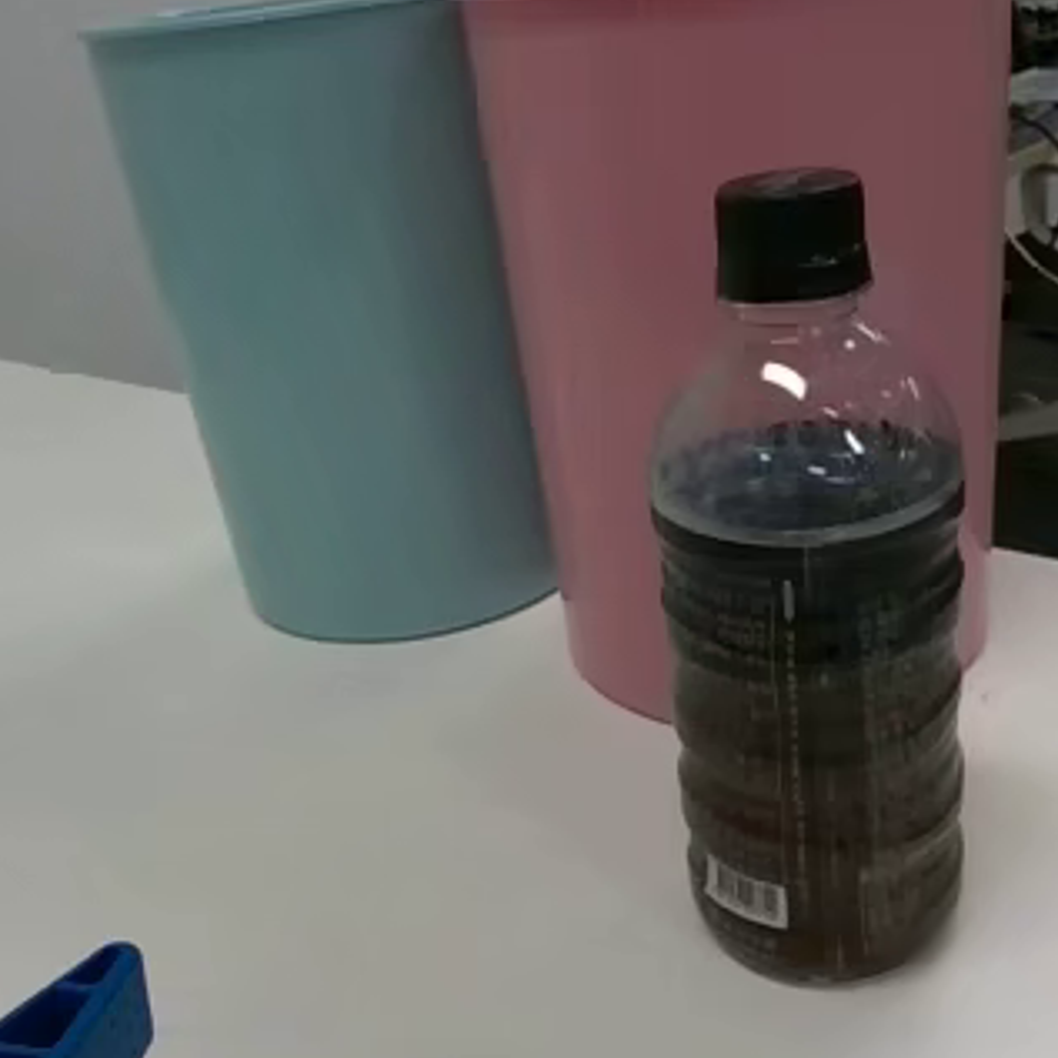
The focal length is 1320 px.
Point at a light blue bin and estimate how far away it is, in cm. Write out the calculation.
Location: (322, 308)
Endpoints: (269, 7), (379, 638)
Apparent span = √((379 - 269)² + (638 - 7)²) = 641 px
Real span ≈ 21.8 cm
Distance = focal length × real span / apparent span = 1320 × 21.8 / 641 = 44.9 cm
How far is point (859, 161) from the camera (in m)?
0.332
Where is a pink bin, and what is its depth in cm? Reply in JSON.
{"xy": [612, 255], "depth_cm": 35.3}
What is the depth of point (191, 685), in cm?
48.1
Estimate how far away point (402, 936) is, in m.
0.347
